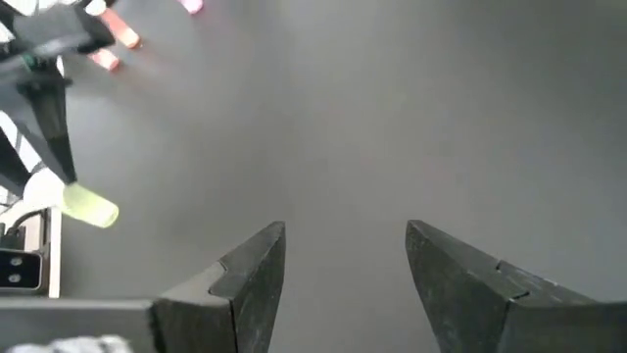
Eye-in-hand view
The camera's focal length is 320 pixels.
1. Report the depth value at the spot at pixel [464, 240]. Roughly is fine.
0.20 m
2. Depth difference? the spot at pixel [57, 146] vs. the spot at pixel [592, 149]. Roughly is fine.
0.03 m
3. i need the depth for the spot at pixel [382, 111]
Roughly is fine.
0.26 m
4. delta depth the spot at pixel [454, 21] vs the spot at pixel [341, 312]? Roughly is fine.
0.06 m
